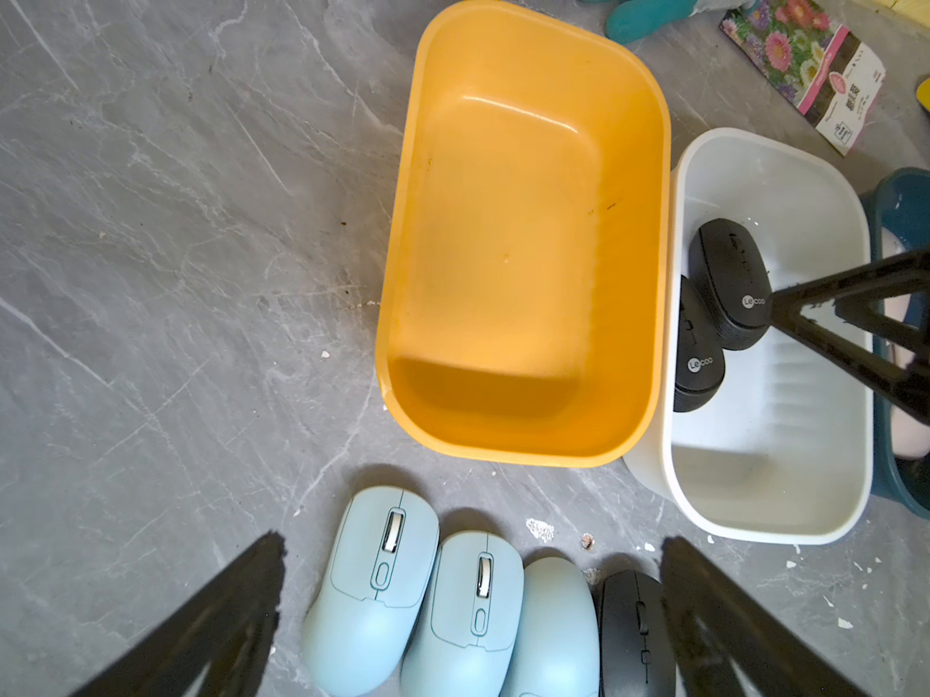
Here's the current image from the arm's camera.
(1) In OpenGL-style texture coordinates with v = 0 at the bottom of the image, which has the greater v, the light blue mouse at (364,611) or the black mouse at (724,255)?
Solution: the black mouse
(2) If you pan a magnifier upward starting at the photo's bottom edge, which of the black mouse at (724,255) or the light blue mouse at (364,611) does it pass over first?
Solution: the light blue mouse
